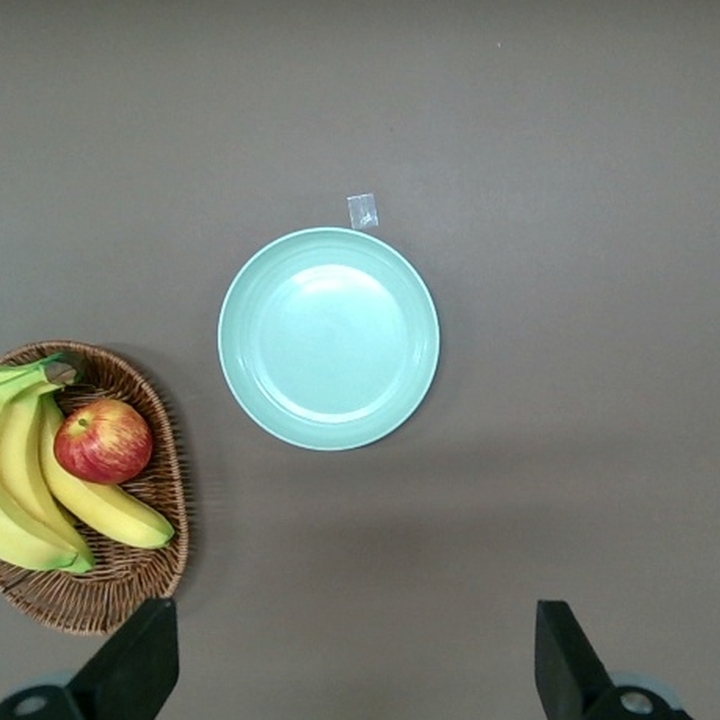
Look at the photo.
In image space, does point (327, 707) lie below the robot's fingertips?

Yes.

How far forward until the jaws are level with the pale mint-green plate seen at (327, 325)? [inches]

15.7 in in the pointing direction.

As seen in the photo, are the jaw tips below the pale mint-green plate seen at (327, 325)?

Yes.

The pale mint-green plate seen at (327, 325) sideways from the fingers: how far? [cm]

My estimate is 5.4 cm to the left.

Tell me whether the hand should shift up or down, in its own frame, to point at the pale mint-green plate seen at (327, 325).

Go up.

